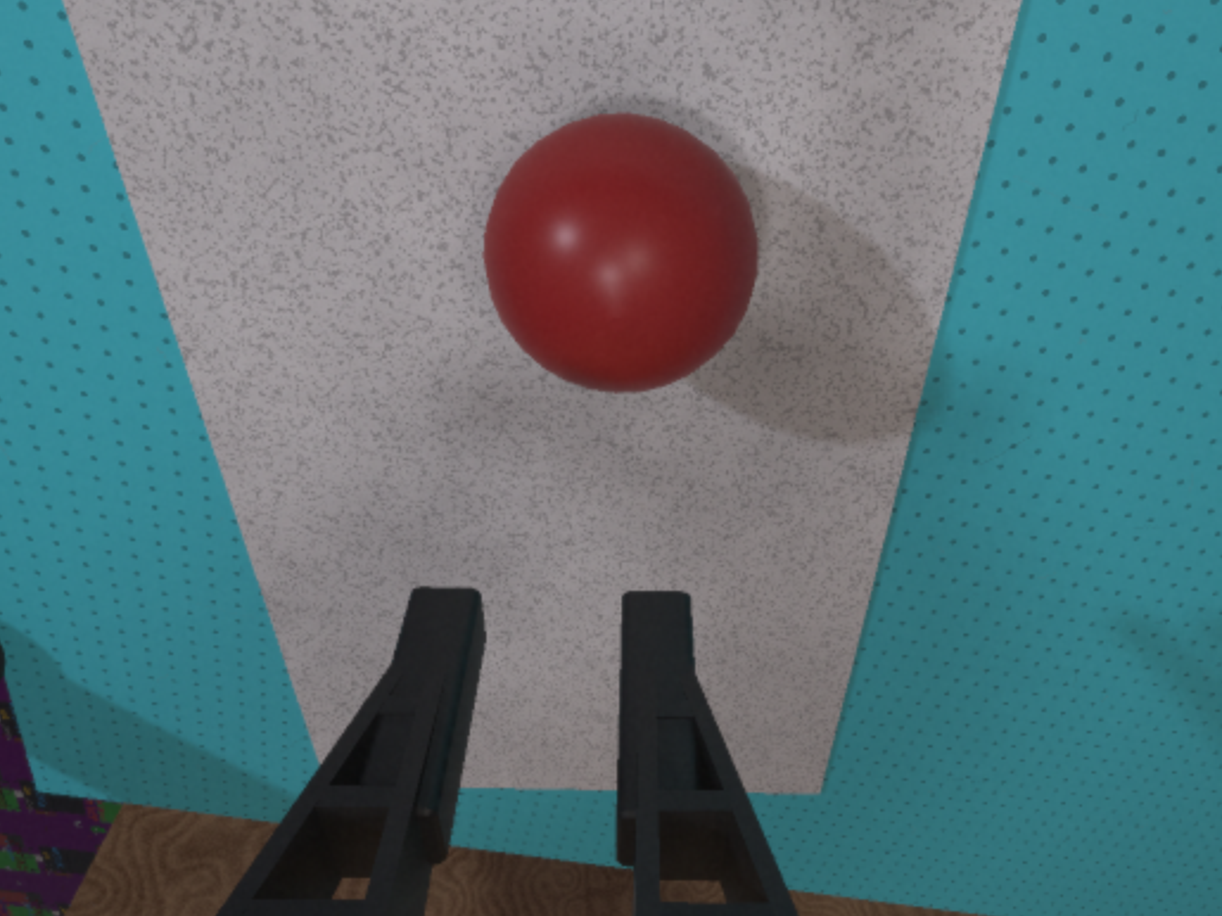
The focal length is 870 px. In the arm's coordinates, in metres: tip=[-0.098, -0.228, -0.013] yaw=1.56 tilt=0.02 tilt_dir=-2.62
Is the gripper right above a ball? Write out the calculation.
Ball: pixel (620, 252)
Going straight down, the gripper lands at: (588, 327)
Offset right in the image ≈ 0.007 m
Offset up in the image ≈ 0.017 m
Image right, in the arm's axes = (cos(yaw), sin(yaw)) = (cos(1.56), sin(1.56)) = (0.011, 1.000)
Image up, in the arm's axes = (-sin(yaw), cos(yaw)) = (-1.000, 0.011)
Move = offset right × image right + offset up × image up = 0.007 × (0.011, 1.000) + 0.017 × (-1.000, 0.011) = (-0.017, 0.007) m
Goal = tip + move = (-0.098, -0.228) + (-0.017, 0.007) = (-0.115, -0.221) m
Length of the move = √((-0.017)² + 0.007²) = 0.018 m
Lined up (within 0.02 m)? 0.018 < 0.02, so yes
